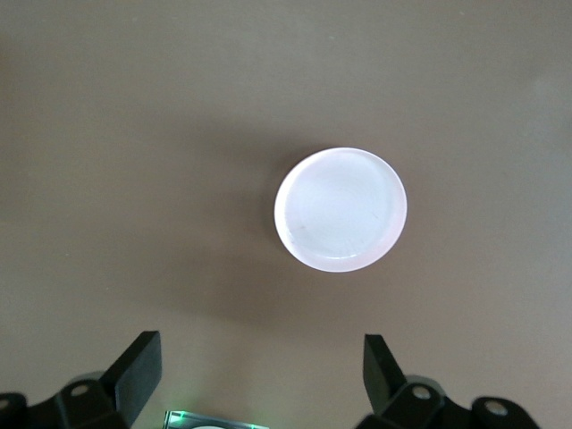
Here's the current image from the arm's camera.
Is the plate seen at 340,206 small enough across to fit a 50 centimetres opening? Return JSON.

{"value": true}

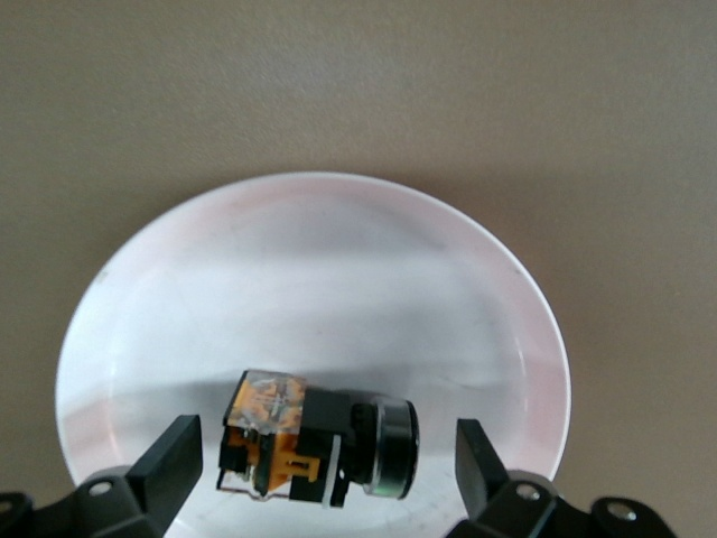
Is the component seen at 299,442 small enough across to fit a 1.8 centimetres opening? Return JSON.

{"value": false}

